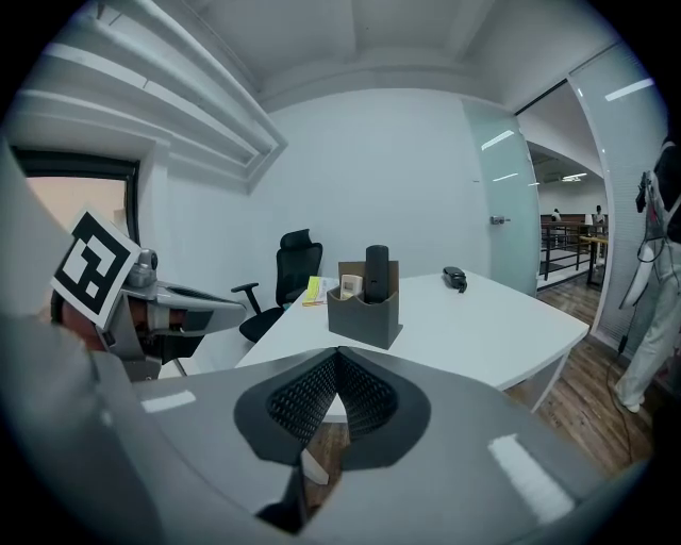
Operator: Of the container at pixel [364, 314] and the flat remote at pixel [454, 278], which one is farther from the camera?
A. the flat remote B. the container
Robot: A
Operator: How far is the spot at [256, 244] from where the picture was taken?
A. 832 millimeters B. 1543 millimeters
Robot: B
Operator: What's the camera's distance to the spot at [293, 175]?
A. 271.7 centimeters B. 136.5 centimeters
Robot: B
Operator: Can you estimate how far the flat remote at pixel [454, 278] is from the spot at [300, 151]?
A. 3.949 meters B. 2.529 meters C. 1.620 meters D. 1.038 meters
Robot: C
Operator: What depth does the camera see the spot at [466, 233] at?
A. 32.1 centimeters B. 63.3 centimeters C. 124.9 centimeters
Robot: C
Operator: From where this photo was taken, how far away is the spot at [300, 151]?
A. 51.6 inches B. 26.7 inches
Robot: A
